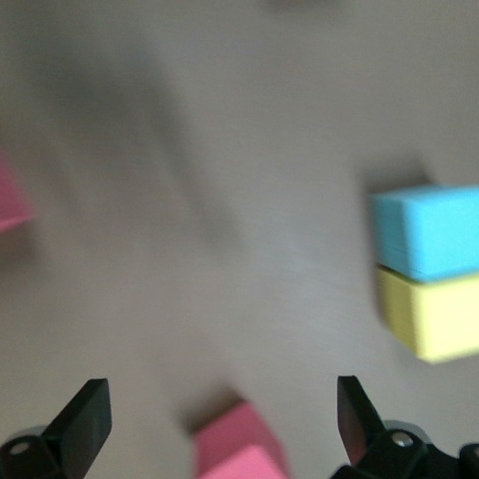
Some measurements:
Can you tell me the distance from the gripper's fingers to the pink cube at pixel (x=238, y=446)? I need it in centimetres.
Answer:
16.2
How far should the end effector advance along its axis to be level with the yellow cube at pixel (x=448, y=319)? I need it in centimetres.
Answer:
12.2
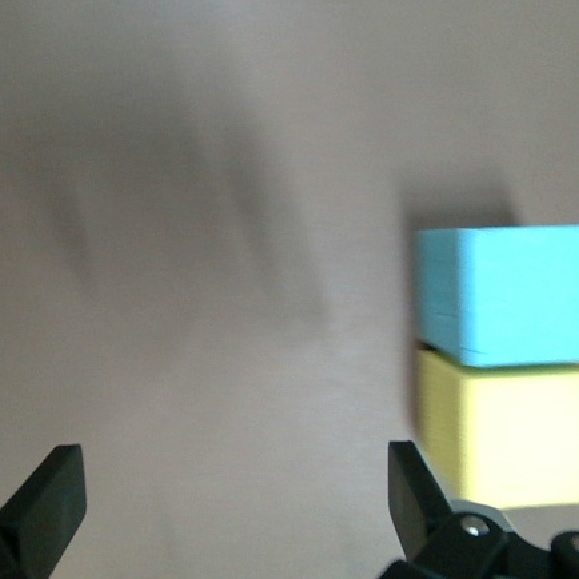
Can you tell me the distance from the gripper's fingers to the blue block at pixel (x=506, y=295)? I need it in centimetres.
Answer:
13.2
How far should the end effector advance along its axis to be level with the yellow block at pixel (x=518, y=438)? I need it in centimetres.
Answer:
5.7
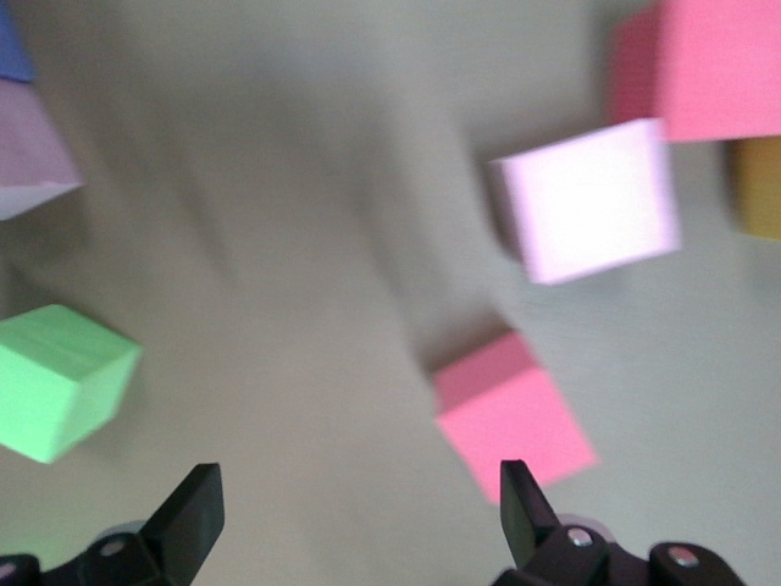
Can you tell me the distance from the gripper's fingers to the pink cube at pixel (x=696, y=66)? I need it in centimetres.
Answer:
20.8
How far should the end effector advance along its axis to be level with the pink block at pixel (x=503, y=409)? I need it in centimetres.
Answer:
7.3
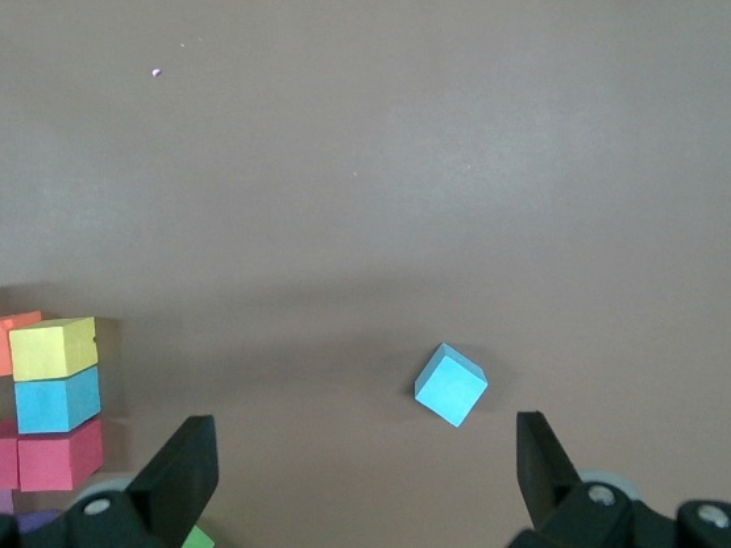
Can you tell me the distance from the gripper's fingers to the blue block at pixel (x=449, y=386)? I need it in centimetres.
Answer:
42.0
